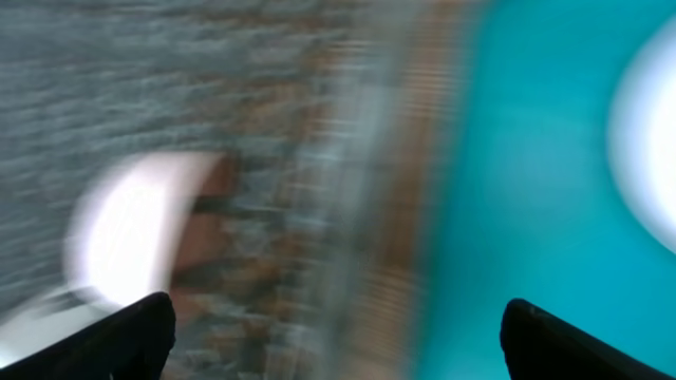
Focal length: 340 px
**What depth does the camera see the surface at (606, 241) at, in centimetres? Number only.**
23.2

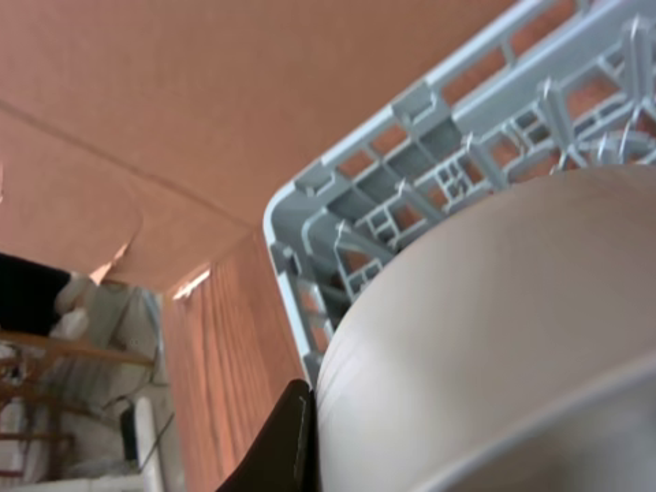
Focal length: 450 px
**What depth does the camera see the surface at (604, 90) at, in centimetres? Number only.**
32.6

